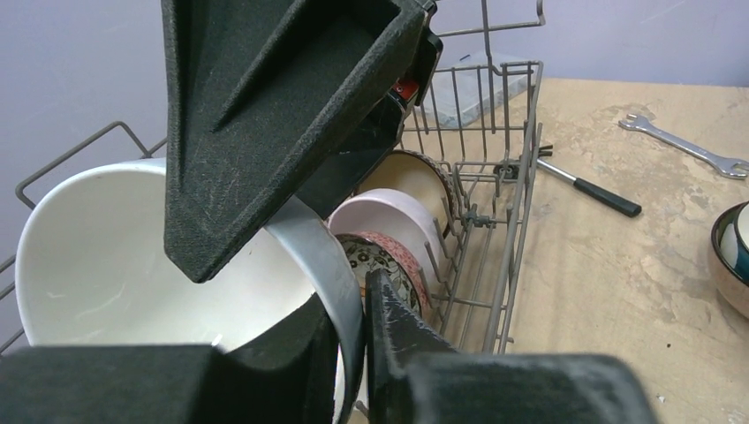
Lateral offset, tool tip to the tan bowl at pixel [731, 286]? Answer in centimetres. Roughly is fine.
28 centimetres to the right.
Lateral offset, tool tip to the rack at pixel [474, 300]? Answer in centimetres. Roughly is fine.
11 centimetres to the right.
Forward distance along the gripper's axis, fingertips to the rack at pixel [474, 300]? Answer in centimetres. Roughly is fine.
12 centimetres.
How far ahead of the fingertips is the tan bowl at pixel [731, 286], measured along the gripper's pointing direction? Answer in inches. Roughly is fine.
3 inches.
